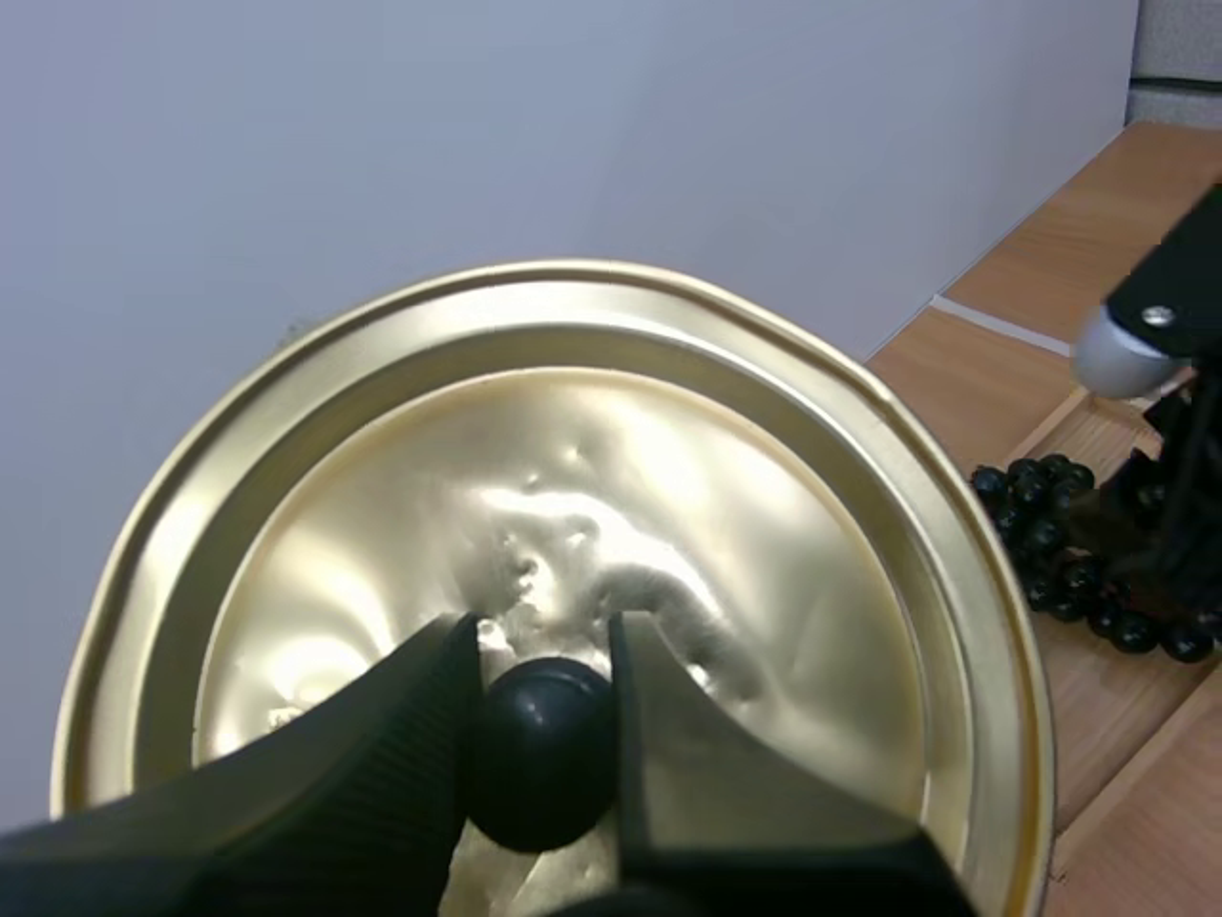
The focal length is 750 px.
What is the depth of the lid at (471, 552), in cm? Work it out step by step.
Real size ≈ 15.8 cm
Edge pixels: (130, 516), (1024, 611)
Size in pixels = √((1024 - 130)² + (611 - 516)²) = 899 px
Depth = focal length · real size / size in pixels = 750 · 15.8 / 899 = 13.2 cm
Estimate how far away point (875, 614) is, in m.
0.137
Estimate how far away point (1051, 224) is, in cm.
61.2
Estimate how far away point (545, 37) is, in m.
0.328
